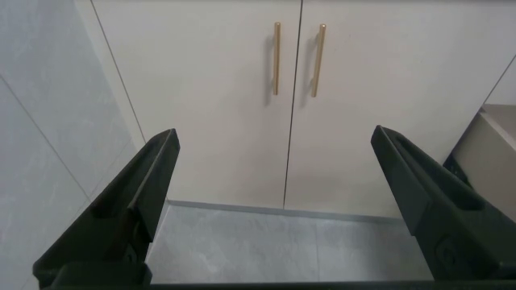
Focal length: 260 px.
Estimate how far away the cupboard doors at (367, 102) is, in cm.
56.5
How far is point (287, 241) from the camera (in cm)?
89.4
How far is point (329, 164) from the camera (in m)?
0.707
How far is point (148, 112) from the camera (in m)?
0.642
